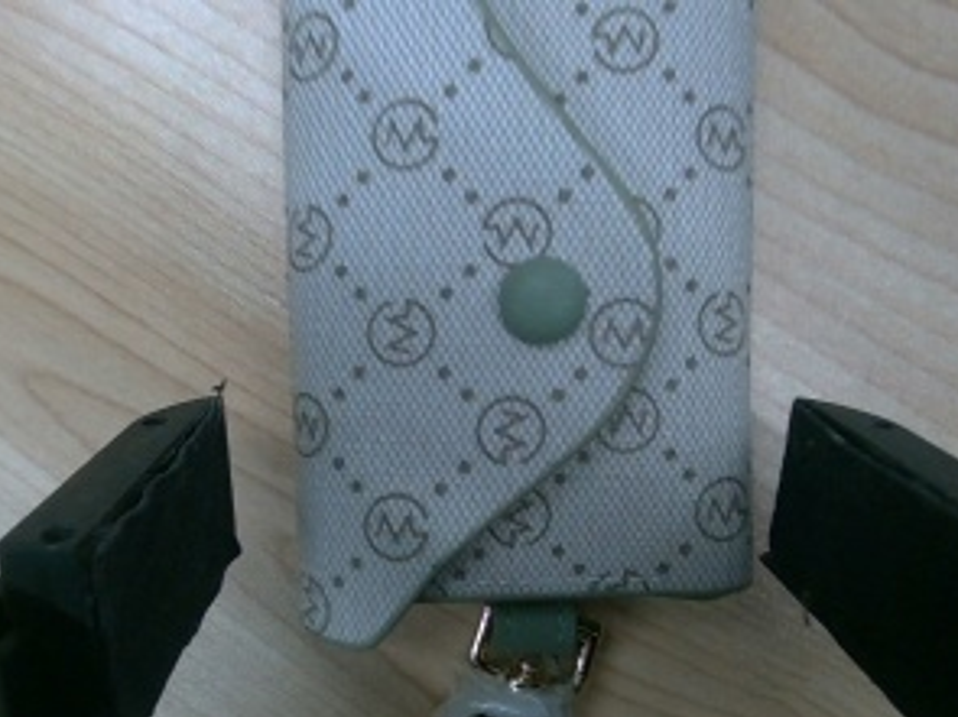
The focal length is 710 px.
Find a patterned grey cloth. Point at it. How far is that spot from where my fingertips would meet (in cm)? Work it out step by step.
Where the fingertips would meet: pixel (496, 429), depth ≈ 11.2 cm
Patterned grey cloth: pixel (514, 131), depth ≈ 8.5 cm
Ahead = object depth − fingertip depth = 8.5 − 11.2 = -2.7 cm
Right of the fingertips ≈ 0.0 cm
Down from the fingertips ≈ -3.8 cm
Distance = √(ahead² + right² + down²) = √((-2.7)² + 0.0² + (-3.8)²) = 4.7 cm
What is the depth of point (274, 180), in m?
0.11
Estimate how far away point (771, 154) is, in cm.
10.9
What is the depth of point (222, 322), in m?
0.11
